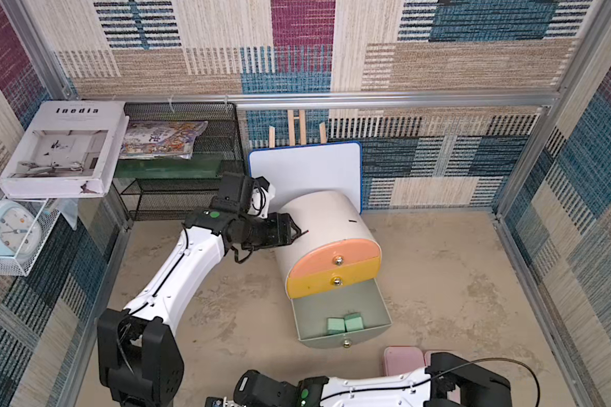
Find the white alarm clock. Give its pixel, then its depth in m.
(3, 227), 0.658 m
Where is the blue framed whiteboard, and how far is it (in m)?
(336, 167), 1.069 m
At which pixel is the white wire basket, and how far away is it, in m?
(11, 234), 0.666 m
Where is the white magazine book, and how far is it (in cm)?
(68, 149), 76.4 cm
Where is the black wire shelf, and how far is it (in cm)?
(175, 158), 82.9 cm
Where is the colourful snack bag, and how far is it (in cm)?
(166, 139), 85.5 cm
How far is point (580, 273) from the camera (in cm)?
93.2
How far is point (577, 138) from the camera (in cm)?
93.1
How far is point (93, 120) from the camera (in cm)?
83.2
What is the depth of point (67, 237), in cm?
97.4
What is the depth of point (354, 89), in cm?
96.1
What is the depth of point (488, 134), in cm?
107.3
